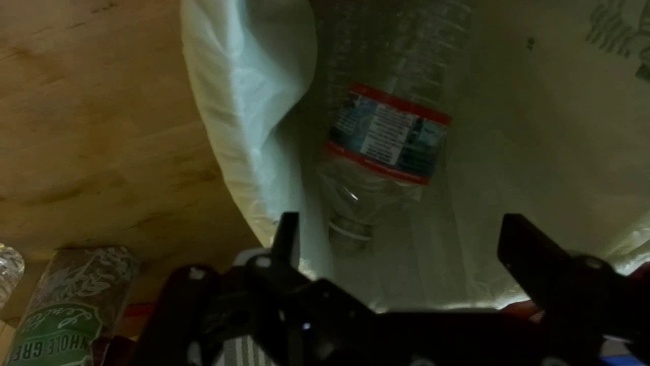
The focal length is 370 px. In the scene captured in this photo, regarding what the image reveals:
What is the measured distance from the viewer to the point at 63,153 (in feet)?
1.150

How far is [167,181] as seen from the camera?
39.0 centimetres

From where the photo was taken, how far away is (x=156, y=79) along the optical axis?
1.050ft

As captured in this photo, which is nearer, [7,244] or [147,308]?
[7,244]

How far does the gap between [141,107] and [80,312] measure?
0.206 m

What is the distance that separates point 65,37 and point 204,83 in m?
0.243

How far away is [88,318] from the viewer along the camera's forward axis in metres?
0.360

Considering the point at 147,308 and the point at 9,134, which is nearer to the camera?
the point at 9,134

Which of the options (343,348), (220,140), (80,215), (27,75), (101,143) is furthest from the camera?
(80,215)

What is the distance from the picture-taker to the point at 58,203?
38.6 cm

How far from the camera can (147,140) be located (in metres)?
0.355

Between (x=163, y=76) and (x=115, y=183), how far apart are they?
133mm

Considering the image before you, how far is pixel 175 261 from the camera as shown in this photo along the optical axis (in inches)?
18.53

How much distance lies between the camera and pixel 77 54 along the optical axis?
29.7 cm

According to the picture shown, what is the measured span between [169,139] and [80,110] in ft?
0.244

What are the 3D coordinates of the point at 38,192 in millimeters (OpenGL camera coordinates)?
(-290, -8, -374)

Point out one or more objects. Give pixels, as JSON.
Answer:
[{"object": "plastic bottle", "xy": [389, 134]}]

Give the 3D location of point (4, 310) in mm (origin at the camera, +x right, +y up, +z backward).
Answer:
(-410, -160, -474)
